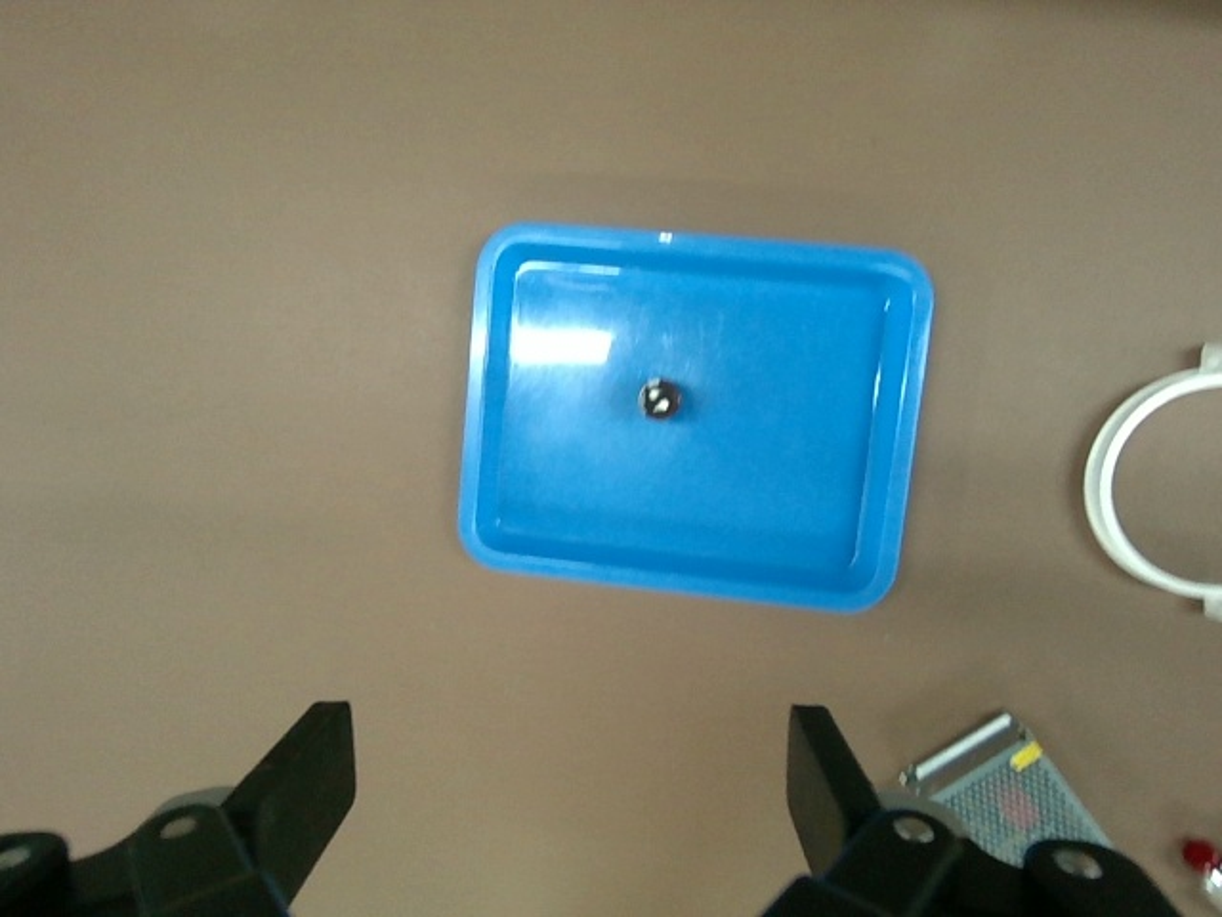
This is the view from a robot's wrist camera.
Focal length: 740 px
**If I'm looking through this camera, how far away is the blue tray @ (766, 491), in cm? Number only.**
58.1

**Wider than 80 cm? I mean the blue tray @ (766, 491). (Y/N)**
N

